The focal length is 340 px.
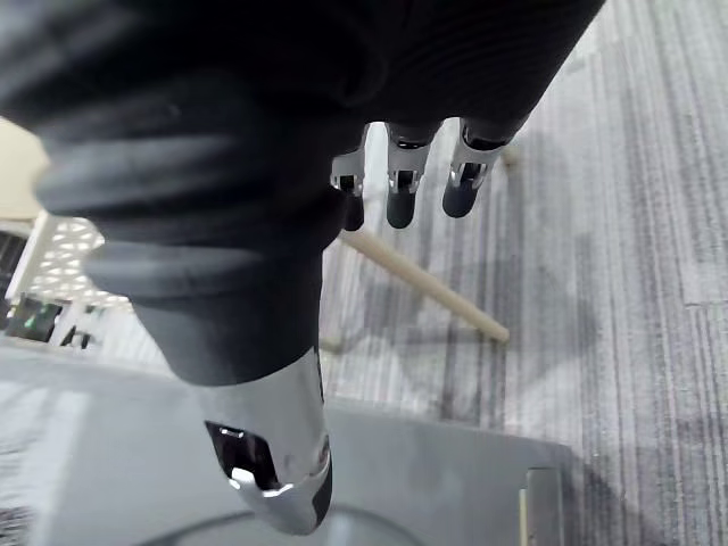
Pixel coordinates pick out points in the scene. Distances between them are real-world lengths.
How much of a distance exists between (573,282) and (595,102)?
31.5 cm

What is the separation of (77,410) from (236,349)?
0.118m

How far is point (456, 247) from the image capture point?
64.6 cm

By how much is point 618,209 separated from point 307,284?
0.585 m

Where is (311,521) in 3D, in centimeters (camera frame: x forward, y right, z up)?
(7.7, -1.0, -5.3)

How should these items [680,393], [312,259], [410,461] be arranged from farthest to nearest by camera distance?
[680,393], [410,461], [312,259]

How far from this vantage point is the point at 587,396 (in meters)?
0.435

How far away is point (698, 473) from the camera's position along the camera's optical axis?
34.5cm

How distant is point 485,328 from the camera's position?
19.86 inches

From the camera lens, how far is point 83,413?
0.127 meters

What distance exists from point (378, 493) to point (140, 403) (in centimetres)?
14.0

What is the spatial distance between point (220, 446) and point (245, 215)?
0.043 metres

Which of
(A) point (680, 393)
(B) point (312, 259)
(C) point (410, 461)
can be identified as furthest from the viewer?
(A) point (680, 393)

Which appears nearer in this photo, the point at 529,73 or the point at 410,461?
the point at 529,73

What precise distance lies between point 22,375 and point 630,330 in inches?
21.98

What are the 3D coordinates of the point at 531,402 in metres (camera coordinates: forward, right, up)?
(0.475, 0.246, -0.161)

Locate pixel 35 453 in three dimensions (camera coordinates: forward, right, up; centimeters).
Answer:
(11.3, -10.6, -5.6)

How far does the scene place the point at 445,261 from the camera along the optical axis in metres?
0.654

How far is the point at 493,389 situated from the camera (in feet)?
1.692

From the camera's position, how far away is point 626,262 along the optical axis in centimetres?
45.8

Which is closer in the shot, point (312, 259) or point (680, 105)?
point (312, 259)

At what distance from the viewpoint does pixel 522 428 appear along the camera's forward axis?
1.554ft

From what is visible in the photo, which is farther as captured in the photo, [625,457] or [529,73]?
[625,457]
